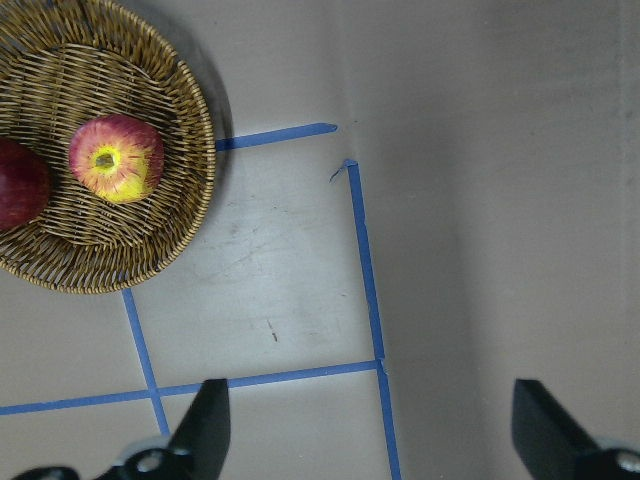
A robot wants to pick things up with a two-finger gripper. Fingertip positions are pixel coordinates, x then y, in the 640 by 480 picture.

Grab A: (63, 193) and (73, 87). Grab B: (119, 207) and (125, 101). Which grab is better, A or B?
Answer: B

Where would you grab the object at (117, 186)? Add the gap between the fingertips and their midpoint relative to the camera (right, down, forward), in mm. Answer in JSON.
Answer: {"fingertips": [[103, 103], [140, 210]], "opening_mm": 90, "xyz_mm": [-169, -67, 383]}

